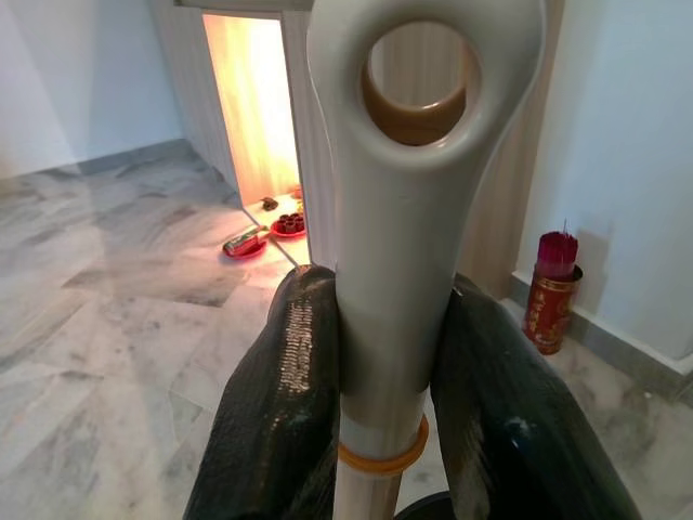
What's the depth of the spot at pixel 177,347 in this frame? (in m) About 1.153 meters
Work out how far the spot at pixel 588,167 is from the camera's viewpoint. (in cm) About 92.3 centimeters
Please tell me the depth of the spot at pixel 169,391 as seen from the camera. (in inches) About 40.6 inches
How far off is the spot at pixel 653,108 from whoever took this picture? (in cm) About 79.5 centimeters
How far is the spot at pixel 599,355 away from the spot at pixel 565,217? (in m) About 0.341 meters
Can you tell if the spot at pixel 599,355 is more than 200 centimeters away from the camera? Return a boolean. False
